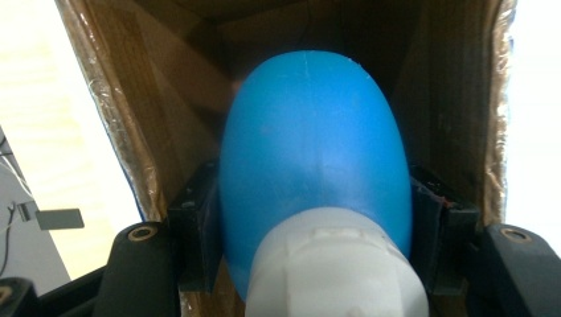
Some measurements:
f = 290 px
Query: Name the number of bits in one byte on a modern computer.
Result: Eight bits.
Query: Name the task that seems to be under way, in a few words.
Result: Moving a bottle into or out of a box.
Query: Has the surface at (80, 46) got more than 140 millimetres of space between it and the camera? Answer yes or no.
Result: no
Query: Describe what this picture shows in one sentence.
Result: A black gripper holds a blue bottle with a pale grey cap over or inside an open cardboard box.
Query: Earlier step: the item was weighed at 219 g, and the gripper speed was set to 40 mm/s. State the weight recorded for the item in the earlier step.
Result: The item was weighed at 219 g.
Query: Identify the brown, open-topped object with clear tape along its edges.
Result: It is a cardboard box.
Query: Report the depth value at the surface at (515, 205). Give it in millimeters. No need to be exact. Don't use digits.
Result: two hundred fifty-four millimetres
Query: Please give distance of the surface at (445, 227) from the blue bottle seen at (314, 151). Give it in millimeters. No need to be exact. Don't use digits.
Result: thirty-eight millimetres
